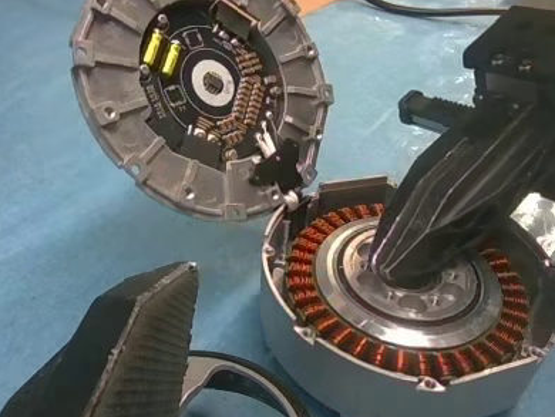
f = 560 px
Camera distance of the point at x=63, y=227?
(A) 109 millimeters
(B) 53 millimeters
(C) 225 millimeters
C
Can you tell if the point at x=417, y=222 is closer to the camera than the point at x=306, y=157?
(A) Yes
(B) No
A
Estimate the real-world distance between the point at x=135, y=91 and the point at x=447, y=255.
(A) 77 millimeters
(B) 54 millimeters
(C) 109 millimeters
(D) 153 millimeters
C
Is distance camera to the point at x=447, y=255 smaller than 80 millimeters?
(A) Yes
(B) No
B
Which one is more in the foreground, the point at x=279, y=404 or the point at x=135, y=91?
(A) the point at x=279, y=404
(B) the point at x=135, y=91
A
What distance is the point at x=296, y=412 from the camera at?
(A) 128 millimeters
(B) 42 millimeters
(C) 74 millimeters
A
